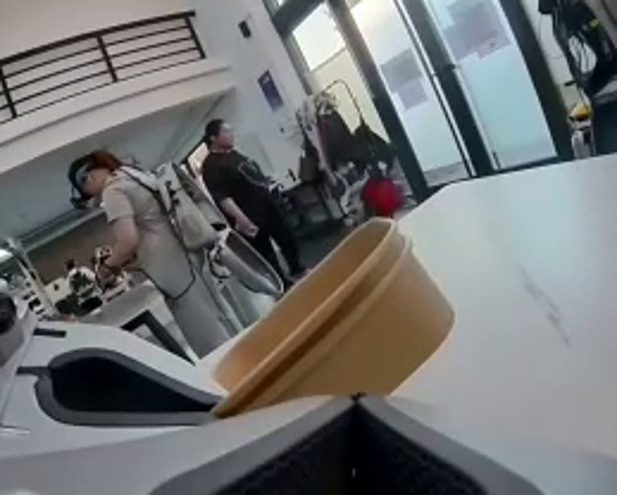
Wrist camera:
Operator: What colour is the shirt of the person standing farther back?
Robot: The shirt is black.
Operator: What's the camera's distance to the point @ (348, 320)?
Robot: 0.16 m
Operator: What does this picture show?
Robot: A tilted view from a gripper shows a tan tub close up beside a white tabletop, with two people standing in a bright room with tall glass doors behind.
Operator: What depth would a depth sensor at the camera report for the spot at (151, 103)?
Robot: 4.36 m
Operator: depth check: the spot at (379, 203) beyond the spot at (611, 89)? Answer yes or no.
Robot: Yes
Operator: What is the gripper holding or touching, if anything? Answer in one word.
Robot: Tub
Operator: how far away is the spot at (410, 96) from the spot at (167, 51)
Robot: 3.44 m
